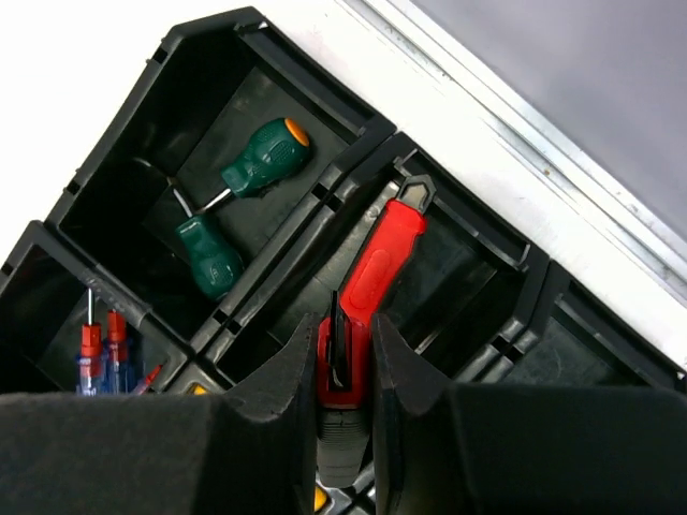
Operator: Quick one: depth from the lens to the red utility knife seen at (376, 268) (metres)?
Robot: 0.23 m
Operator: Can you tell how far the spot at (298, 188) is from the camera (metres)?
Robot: 0.29 m
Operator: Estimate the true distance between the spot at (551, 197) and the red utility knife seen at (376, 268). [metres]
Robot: 0.14 m
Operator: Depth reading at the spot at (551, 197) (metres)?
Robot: 0.28 m
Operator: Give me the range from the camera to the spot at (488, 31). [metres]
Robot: 0.29 m
